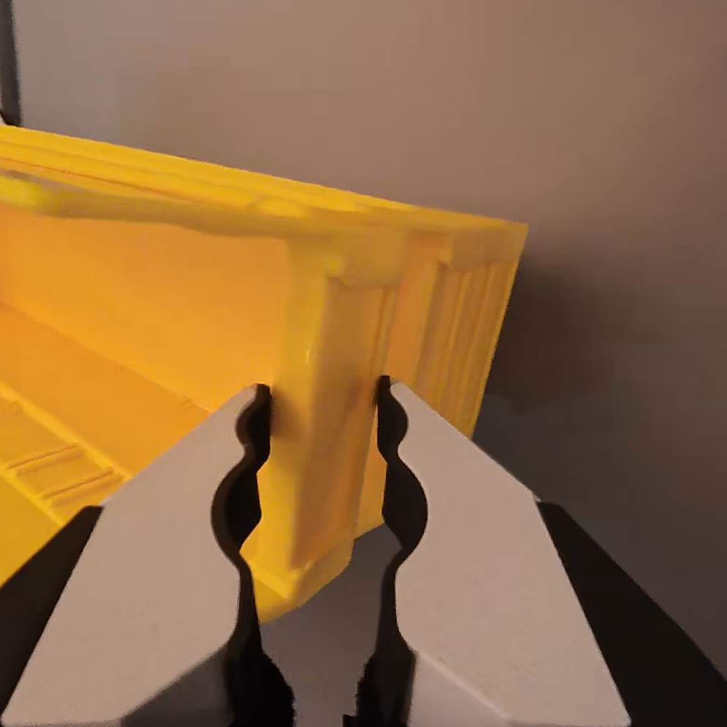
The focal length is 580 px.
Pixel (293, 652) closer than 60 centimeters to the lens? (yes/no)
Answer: yes
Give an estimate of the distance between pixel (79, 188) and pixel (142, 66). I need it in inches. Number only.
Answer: 11.6
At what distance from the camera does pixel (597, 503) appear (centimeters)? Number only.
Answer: 26.7
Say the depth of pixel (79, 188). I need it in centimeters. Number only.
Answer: 9.4
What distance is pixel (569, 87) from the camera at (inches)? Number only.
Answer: 9.6
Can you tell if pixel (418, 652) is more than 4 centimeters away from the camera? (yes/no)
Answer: yes
